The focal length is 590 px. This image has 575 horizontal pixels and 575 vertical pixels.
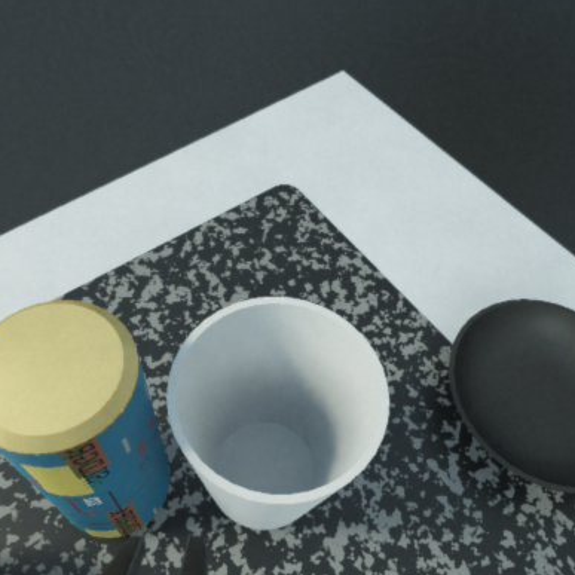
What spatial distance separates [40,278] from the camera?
35.5 centimetres

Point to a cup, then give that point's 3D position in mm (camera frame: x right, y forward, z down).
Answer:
(277,407), at (-5, 300, 62)

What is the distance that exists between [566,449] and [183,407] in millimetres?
218

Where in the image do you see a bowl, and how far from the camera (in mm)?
(553,395), 336 mm

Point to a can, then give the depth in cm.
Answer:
(72,413), 17.3 cm

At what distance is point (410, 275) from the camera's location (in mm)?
381

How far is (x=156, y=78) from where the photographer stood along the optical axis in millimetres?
1775

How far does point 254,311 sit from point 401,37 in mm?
1987

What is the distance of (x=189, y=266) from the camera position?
36.9 centimetres

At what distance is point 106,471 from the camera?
200 mm

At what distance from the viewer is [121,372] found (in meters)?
0.182

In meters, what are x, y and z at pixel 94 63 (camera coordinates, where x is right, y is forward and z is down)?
(-0.579, 1.788, -0.671)

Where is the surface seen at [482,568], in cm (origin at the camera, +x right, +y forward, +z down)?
(9.5, 28.5, 13.8)

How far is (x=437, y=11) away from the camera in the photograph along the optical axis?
6.898 feet

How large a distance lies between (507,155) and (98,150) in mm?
1149

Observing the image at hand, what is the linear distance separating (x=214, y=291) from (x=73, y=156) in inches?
53.70

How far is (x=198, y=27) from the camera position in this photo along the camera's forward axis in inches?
75.97
